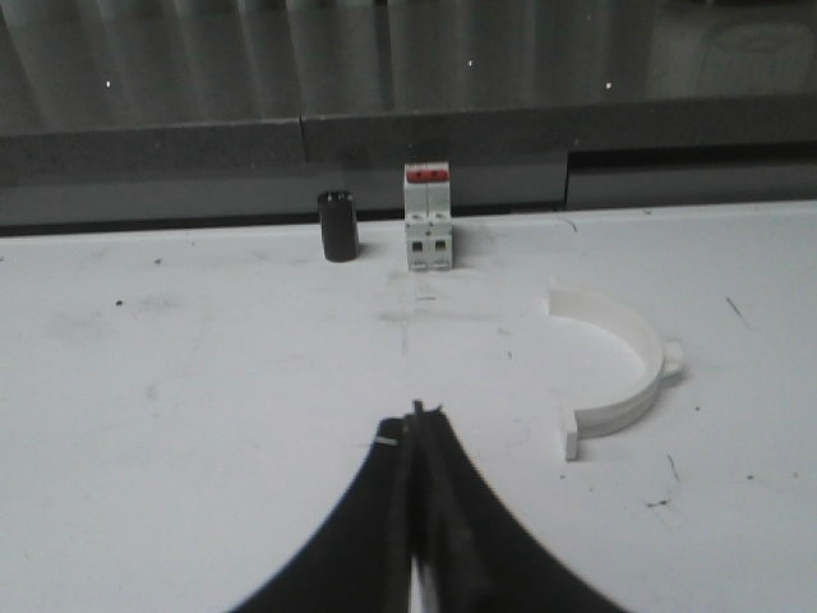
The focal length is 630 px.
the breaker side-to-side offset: 1 cm right
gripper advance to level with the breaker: 37 cm
